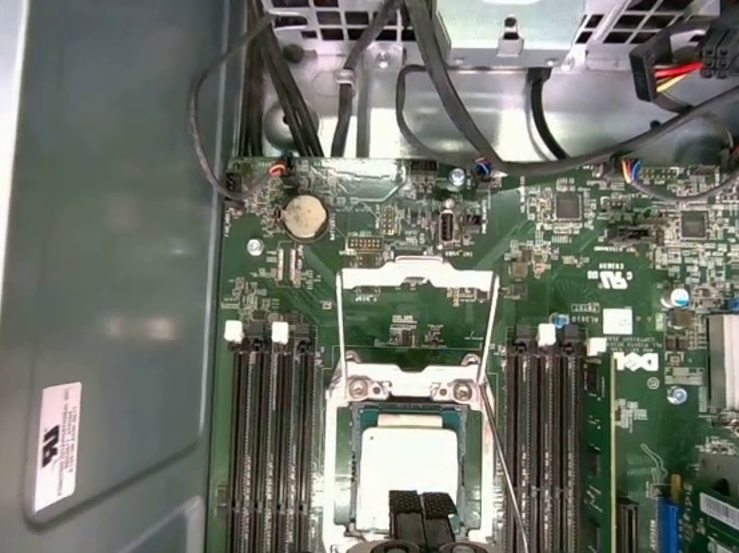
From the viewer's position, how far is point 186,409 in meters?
0.219

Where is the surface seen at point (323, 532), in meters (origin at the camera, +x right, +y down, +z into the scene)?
(-0.021, 0.115, 0.232)

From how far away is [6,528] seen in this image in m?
0.118

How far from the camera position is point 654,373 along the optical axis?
0.771ft

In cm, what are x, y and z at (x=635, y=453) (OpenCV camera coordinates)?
(12.0, 8.0, 23.1)

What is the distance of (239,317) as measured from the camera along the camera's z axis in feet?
0.812

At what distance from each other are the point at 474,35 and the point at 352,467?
181mm

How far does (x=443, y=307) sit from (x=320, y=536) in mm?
117

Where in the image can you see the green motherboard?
[580, 243]

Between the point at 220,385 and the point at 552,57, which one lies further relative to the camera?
the point at 220,385

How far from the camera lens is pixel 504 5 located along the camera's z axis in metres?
0.172

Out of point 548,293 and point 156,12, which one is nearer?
point 156,12

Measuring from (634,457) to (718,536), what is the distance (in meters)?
0.046

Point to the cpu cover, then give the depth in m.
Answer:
[415,277], 0.245 m

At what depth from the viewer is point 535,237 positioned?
0.245m

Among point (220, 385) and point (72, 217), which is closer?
point (72, 217)

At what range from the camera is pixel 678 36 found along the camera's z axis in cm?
24.8

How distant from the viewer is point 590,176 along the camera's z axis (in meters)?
0.247

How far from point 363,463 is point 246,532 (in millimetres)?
63
